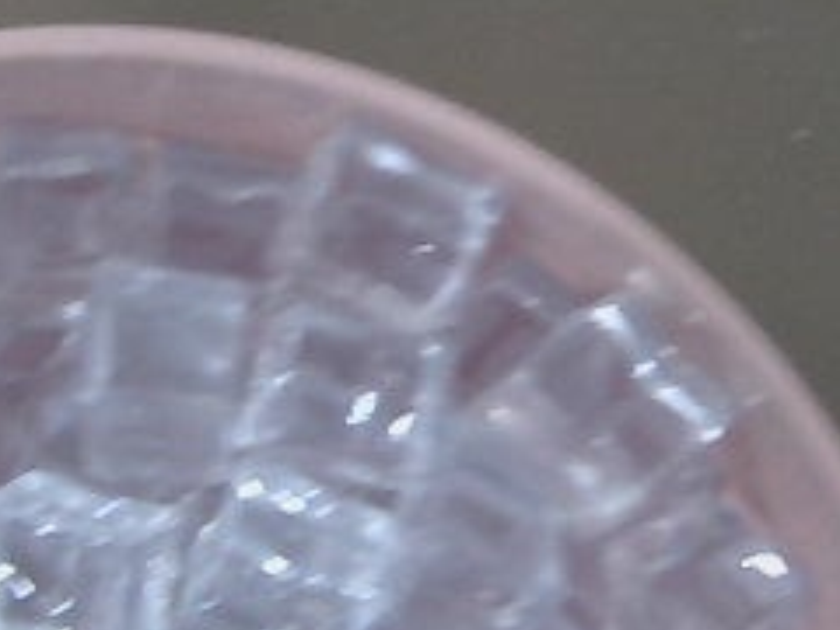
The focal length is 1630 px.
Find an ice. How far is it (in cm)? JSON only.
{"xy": [386, 239], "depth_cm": 21.0}
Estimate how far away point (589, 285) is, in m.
0.21
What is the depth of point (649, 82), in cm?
28.6
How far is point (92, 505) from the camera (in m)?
0.22
